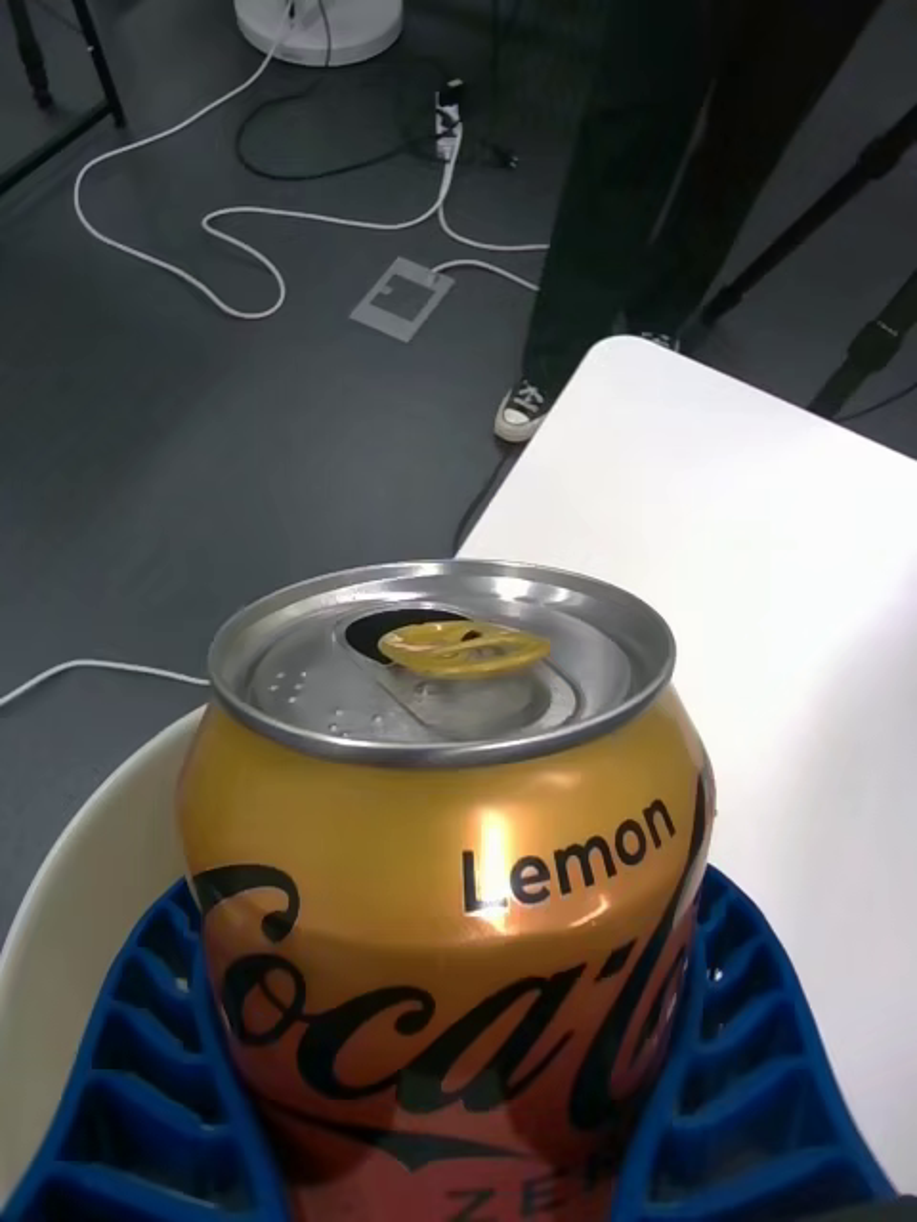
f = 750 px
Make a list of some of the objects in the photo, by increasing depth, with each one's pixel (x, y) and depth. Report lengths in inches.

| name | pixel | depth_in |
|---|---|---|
| black tripod | [874, 348] | 37.2 |
| white cable | [33, 682] | 49.4 |
| black sneaker | [524, 407] | 58.0 |
| black cable | [499, 472] | 59.1 |
| black cable | [488, 149] | 76.0 |
| white power strip | [447, 102] | 77.1 |
| white round base | [362, 29] | 80.1 |

